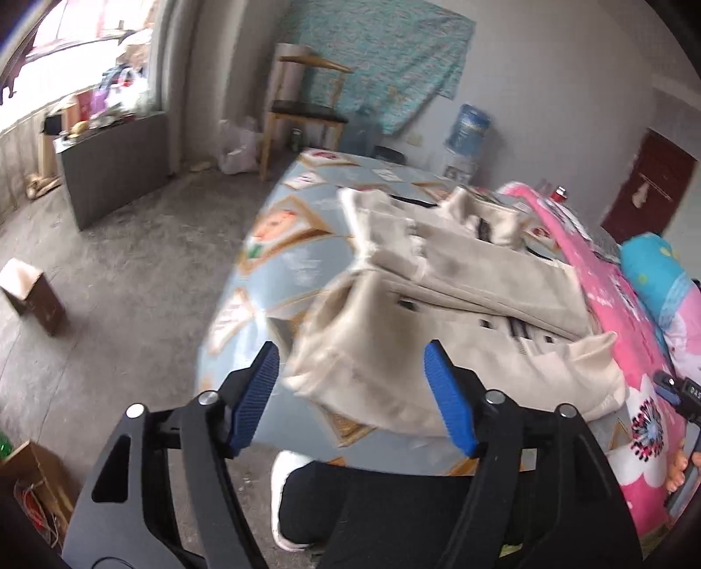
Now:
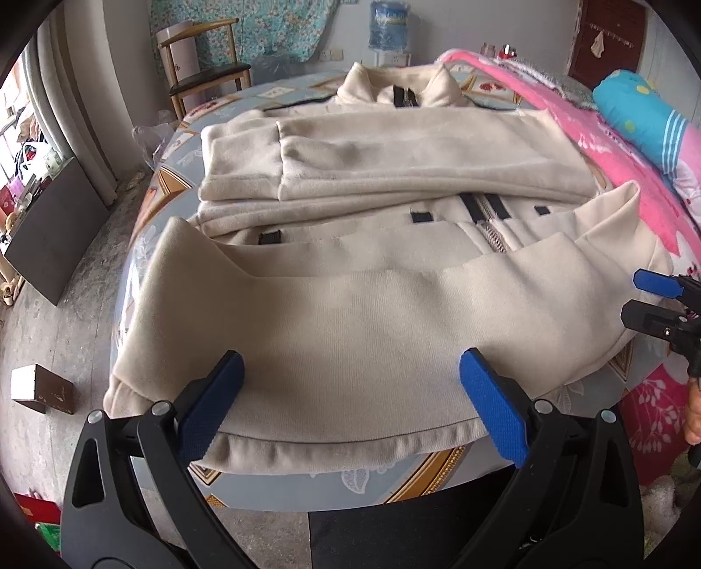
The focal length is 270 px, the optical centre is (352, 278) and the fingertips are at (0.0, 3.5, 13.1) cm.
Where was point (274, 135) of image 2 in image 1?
[405, 228]
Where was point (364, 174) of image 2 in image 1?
[462, 286]
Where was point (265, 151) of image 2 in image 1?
[405, 241]
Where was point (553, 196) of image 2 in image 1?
[557, 332]
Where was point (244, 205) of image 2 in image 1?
[396, 276]
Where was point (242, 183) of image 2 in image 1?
[398, 262]
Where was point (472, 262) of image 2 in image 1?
[511, 354]
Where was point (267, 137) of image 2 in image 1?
[403, 228]
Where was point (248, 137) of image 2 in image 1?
[391, 222]
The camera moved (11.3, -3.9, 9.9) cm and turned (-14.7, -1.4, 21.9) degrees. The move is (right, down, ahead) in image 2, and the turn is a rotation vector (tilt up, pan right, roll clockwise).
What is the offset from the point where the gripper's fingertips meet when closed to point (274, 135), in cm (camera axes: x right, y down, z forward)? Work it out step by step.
Match in image 1: (405, 228)
Lens distortion: too large to triangulate
Depth by eye: about 22.6 cm
Right of the camera: about -7.5 cm
Down from the camera: about -13.8 cm
From the fingertips = (right, down, depth) - fingertips = (-7.5, -13.8, 22.6) - (0.0, 3.5, 13.1) = (-7.5, -17.3, 9.5) cm
Between the fingers? no
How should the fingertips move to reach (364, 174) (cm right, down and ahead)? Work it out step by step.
Match in image 1: (462, 286)
Lens distortion: too large to triangulate
Depth by eye: about 18.9 cm
Right of the camera: about 0.9 cm
Down from the camera: about -7.7 cm
From the fingertips = (right, down, depth) - fingertips = (0.9, -7.7, 18.9) - (0.0, 3.5, 13.1) = (0.9, -11.2, 5.8) cm
Between the fingers? no
